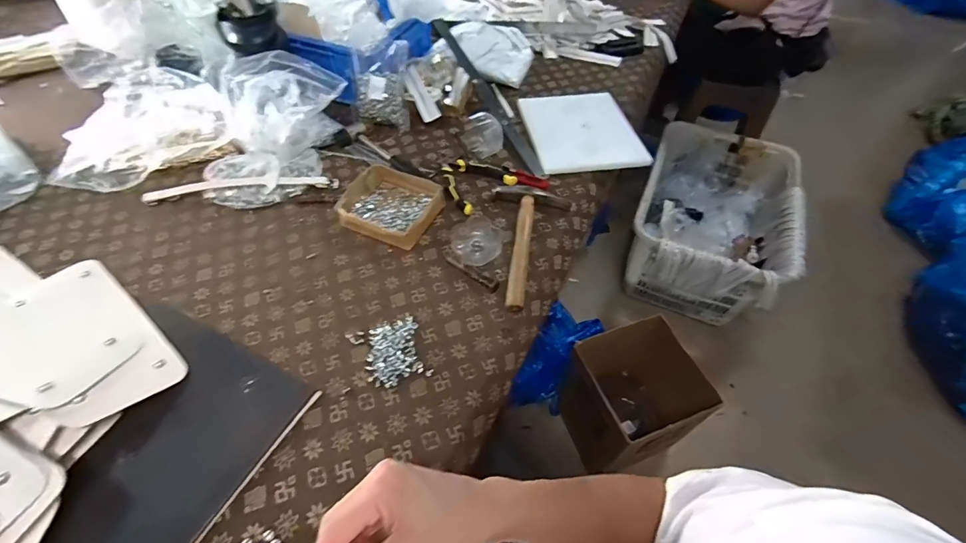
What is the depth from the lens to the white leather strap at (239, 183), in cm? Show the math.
Edge pixels: (140, 199), (337, 180)
True span across the view ≈ 33.2 cm
Apparent span = √((337 - 140)² + (199 - 180)²) = 198 px
Focal length ≈ 430 px
Depth = focal length · true span / apparent span = 430 · 33.2 / 198 = 72.1 cm
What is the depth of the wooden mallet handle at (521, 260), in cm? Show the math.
Edge pixels: (528, 195), (513, 311)
True span across the view ≈ 17.8 cm
Apparent span = √((528 - 513)² + (311 - 195)²) = 117 px
Depth = focal length · true span / apparent span = 430 · 17.8 / 117 = 65.4 cm
